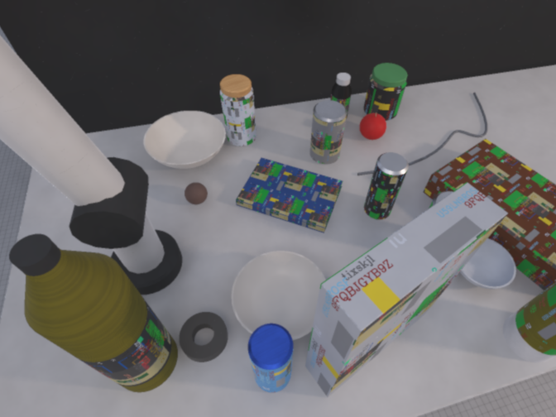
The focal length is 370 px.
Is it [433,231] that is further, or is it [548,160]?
[548,160]

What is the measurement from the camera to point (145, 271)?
591 mm

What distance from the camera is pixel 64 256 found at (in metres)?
0.319

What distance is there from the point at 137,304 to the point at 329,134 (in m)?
0.471

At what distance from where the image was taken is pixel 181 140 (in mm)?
823

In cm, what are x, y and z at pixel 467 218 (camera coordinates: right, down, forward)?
(19.1, 0.9, 35.6)

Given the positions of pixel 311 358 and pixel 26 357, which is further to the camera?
pixel 26 357

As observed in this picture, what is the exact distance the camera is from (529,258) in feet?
1.946

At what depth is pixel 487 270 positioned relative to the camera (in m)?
0.620

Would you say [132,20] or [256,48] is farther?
[256,48]

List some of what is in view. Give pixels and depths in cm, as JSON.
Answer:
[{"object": "box", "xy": [395, 285], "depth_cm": 31.4}, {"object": "bowl", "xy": [277, 292], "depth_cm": 60.1}, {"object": "jar", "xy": [385, 90], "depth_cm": 79.7}]

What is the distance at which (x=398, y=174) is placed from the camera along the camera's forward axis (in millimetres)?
587

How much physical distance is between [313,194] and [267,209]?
9.6 cm

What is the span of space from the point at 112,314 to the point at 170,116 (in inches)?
21.80

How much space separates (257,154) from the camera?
2.633 feet

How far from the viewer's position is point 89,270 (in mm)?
337

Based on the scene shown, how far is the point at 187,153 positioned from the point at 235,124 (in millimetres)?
126

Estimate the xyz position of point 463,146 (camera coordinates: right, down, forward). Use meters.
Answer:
(0.426, -0.141, 0.814)
